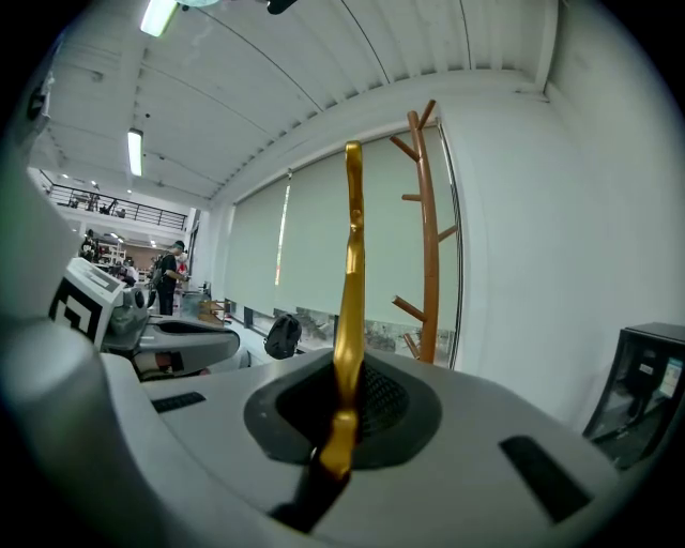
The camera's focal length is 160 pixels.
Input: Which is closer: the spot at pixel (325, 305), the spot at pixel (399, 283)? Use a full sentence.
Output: Measured from the camera, the closer of the spot at pixel (325, 305) and the spot at pixel (399, 283) is the spot at pixel (399, 283).
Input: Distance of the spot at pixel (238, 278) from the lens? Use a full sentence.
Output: The distance between the lens and the spot at pixel (238, 278) is 2.29 m.
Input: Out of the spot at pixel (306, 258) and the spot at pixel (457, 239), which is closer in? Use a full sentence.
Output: Of the spot at pixel (306, 258) and the spot at pixel (457, 239), the lower depth value goes to the spot at pixel (457, 239).
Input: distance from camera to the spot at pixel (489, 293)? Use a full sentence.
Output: The spot at pixel (489, 293) appears at a camera distance of 0.64 m.
